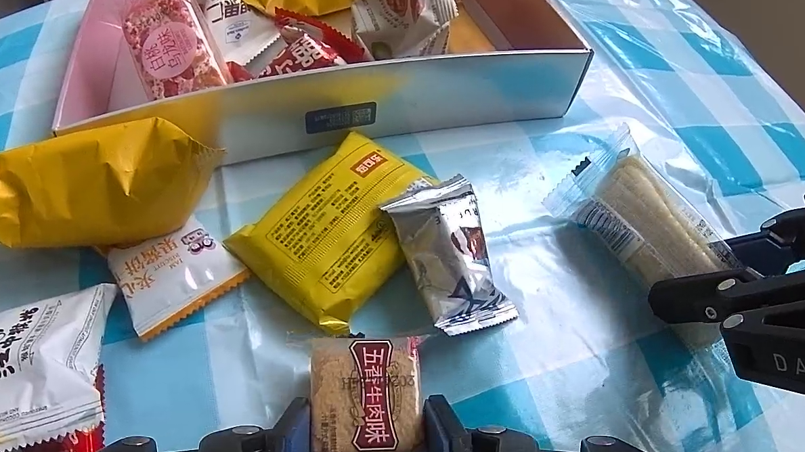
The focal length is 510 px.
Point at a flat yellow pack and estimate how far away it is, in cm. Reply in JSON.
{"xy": [330, 232], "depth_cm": 19.0}
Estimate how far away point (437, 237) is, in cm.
17.9
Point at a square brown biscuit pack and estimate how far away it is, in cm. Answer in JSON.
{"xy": [365, 400], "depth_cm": 14.3}
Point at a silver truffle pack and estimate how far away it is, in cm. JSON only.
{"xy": [450, 259], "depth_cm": 17.7}
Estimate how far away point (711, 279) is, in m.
0.151
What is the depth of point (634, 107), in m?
0.271
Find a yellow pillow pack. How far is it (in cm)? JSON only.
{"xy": [80, 183], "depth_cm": 15.6}
